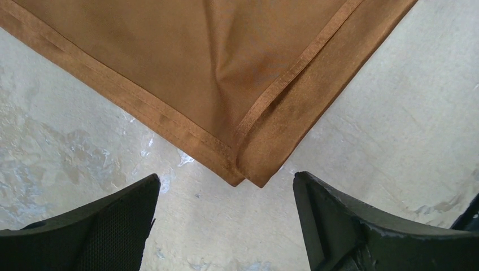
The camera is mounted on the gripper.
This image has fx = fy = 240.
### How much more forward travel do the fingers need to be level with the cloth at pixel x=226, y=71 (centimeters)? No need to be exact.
7 centimeters

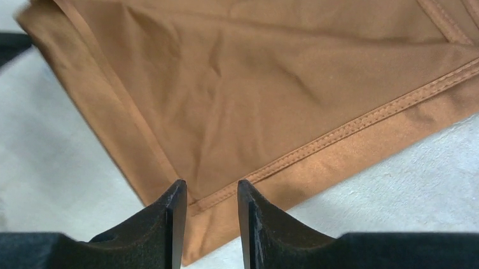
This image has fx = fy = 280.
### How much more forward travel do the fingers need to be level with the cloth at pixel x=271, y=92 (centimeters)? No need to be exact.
7 centimeters

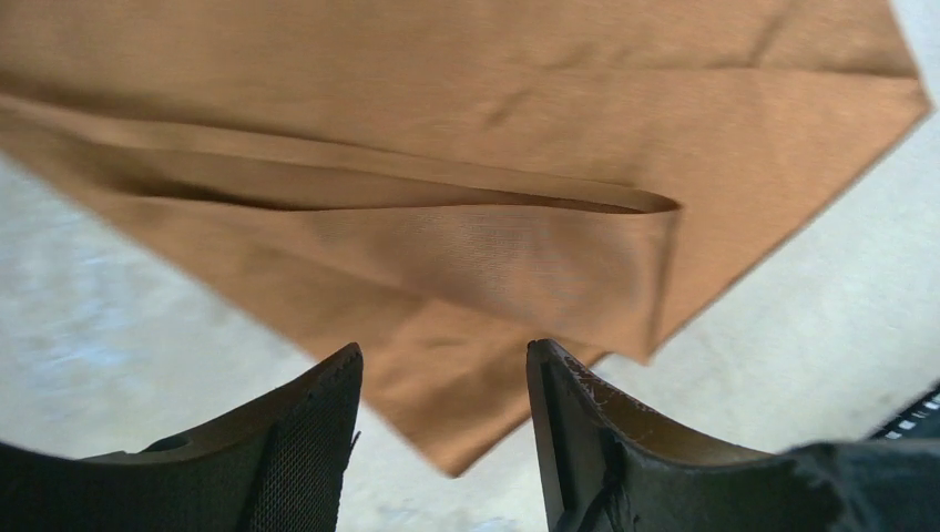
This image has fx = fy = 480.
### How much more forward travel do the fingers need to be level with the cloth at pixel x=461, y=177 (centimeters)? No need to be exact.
6 centimeters

